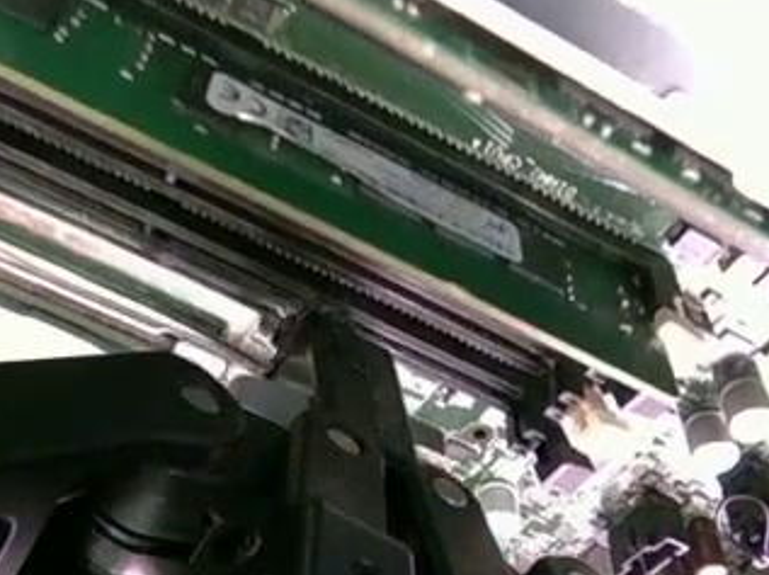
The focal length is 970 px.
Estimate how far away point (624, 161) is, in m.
0.066
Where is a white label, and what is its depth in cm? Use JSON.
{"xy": [389, 178], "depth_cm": 12.9}
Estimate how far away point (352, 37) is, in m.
0.134
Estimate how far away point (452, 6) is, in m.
0.062
